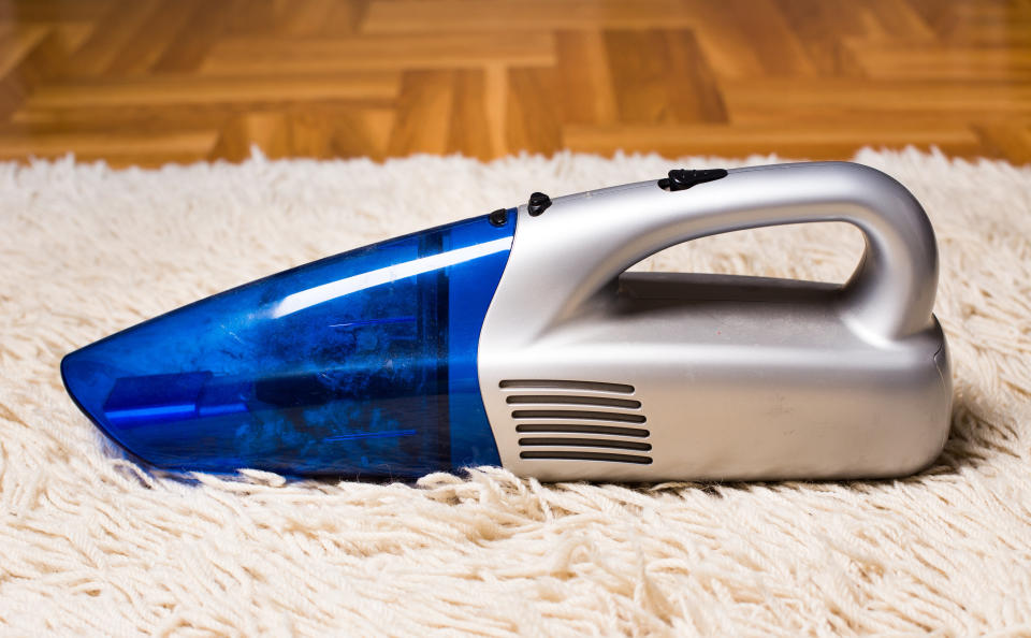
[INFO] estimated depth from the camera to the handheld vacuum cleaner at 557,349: 26 inches
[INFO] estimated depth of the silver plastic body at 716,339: 26 inches
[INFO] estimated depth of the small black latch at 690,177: 26 inches
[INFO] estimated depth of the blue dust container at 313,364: 27 inches
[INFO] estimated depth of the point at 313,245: 37 inches
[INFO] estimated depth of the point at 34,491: 27 inches
